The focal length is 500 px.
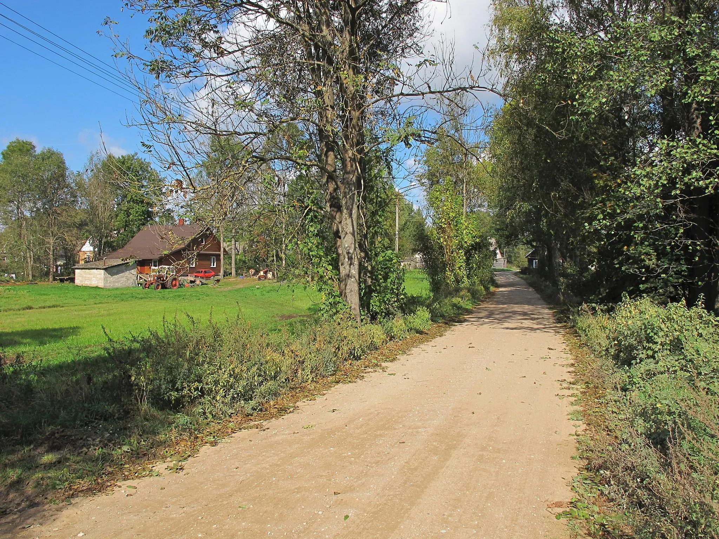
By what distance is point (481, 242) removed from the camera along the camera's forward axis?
36.2 meters

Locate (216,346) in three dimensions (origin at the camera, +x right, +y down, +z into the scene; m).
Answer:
(-2.19, 1.18, 7.63)

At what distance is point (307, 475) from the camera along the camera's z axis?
16.8 feet

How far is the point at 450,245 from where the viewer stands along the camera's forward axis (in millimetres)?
26125

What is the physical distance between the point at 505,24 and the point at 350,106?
12.0 m

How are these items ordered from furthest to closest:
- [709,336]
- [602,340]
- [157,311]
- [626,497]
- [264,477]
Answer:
[157,311] → [602,340] → [709,336] → [264,477] → [626,497]

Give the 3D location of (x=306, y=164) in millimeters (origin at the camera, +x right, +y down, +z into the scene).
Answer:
(-1201, -2378, 11258)

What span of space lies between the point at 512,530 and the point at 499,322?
14.8m

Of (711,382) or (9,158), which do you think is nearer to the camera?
(711,382)

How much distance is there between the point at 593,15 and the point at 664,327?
11454mm

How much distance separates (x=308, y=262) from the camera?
12844 millimetres

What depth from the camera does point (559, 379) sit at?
30.4ft

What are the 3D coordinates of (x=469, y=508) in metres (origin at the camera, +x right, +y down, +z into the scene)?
(0.97, 2.10, 4.39)

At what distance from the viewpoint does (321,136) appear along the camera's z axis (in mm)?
12133

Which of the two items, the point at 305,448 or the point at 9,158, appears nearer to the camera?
the point at 305,448

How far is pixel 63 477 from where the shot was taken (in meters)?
4.95

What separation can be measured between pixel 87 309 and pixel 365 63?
1970 centimetres

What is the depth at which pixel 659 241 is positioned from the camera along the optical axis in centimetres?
1302

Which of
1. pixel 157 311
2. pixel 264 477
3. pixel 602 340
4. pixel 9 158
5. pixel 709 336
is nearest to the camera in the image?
pixel 264 477

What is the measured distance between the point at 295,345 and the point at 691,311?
7.09 meters

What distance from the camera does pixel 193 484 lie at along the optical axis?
16.4 feet

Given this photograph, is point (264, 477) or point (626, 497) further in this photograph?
point (264, 477)

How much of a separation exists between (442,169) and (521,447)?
26537 millimetres
